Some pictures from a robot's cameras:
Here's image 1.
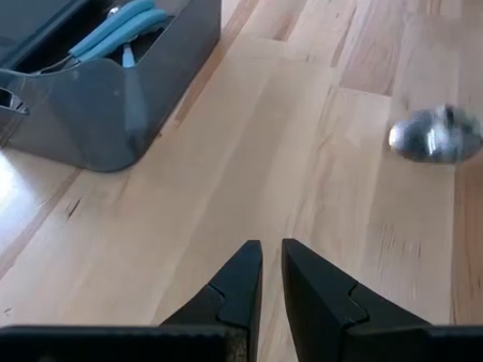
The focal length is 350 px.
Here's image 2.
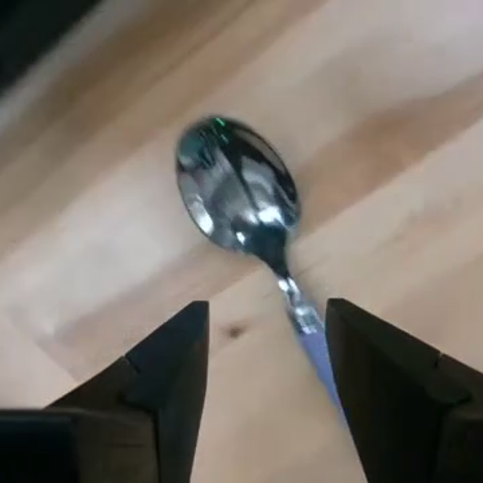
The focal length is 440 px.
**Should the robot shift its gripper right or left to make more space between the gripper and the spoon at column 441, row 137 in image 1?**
Left

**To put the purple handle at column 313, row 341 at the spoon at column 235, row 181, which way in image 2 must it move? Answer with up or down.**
Up

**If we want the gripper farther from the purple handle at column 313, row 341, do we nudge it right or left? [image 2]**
Left

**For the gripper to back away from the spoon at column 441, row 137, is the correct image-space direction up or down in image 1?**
Down

